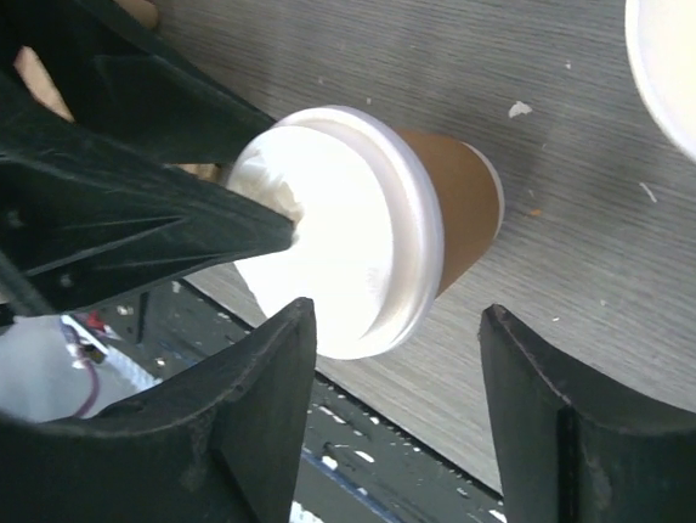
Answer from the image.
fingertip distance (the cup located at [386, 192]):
3.6 cm
